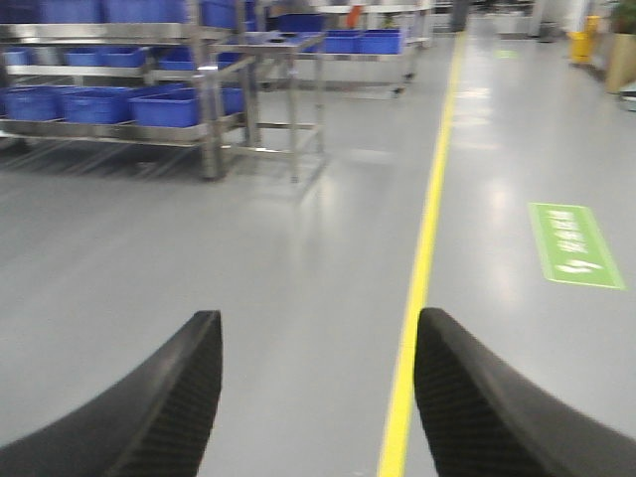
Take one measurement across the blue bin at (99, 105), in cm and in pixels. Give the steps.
Real size ≈ 37.3 cm
Opposite edges: (63, 105), (129, 105)
Size in pixels = 129 − 63 = 66 px
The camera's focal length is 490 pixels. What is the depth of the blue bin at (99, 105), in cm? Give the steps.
Distance from the camera = focal length × real size ÷ size in pixels = 490 × 37.3 ÷ 66 = 276.9 cm
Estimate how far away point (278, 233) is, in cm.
243.4
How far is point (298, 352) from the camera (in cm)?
164.9
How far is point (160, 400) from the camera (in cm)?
7.8
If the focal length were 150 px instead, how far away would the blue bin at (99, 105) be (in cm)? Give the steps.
Distance from the camera = focal length × real size ÷ size in pixels = 150 × 37.3 ÷ 66 = 84.8 cm
